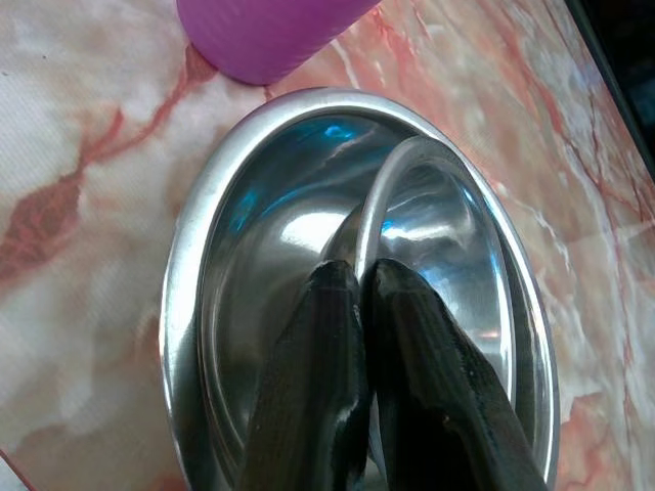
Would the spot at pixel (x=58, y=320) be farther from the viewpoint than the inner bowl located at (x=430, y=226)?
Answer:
No.
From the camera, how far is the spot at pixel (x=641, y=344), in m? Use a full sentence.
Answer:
In camera coordinates, the spot at pixel (x=641, y=344) has a depth of 0.406 metres.
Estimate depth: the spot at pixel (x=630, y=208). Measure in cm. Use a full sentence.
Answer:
The camera sees the spot at pixel (x=630, y=208) at a depth of 53.8 centimetres.
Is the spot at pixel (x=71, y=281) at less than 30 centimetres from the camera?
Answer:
Yes.
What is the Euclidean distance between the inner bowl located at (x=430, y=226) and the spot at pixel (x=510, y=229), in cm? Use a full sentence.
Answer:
Between the inner bowl located at (x=430, y=226) and the spot at pixel (x=510, y=229), the distance is 4.4 centimetres.
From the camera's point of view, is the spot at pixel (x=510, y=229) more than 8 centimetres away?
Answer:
Yes.
